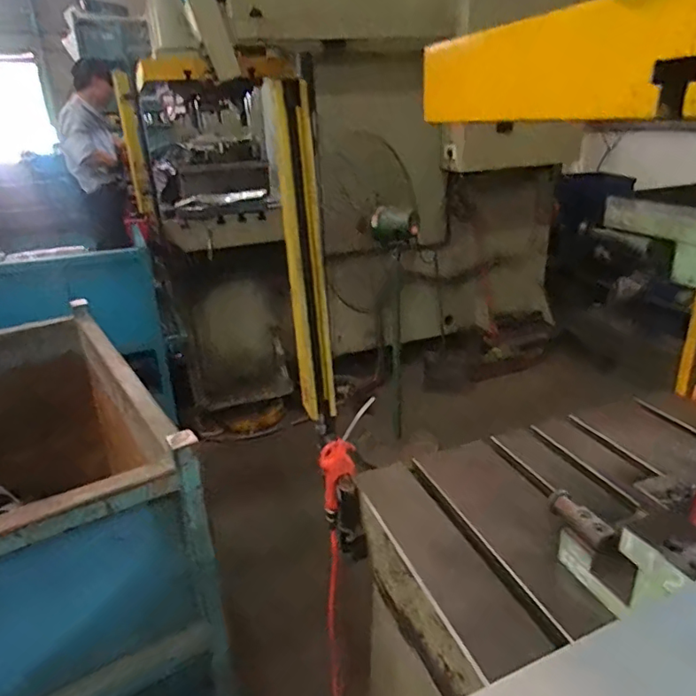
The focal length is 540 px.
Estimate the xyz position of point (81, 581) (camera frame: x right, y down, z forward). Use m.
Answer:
(-0.489, 0.427, 0.987)

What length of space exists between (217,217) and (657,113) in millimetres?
2252

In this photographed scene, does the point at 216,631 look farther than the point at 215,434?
No

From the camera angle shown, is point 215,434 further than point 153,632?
Yes

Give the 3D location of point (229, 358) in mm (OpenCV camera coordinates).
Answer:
(-629, 54, 2868)

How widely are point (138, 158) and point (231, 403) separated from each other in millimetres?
1304

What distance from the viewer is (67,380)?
1.72 metres

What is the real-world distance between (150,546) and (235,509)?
1.69 meters

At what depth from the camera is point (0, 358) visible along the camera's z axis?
63.99 inches

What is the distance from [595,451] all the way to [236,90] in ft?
6.86

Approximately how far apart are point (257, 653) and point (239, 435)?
102.4 cm

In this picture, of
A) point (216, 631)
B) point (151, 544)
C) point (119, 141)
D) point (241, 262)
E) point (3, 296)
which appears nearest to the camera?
point (151, 544)

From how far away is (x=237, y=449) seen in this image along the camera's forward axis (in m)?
2.80

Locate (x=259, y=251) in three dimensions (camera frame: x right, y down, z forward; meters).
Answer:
(-0.436, -0.475, 2.642)

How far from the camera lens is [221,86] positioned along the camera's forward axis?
2297 millimetres

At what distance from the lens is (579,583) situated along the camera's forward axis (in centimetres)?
76.0

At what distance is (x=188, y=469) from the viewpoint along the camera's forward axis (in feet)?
3.31

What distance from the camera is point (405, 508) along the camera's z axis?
997mm

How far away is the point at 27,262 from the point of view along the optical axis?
194.5 cm

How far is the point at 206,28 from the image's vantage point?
7.076 ft

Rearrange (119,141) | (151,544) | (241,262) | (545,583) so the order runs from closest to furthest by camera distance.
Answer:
1. (545,583)
2. (151,544)
3. (119,141)
4. (241,262)

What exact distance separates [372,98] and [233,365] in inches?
59.25

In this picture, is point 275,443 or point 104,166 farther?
point 275,443
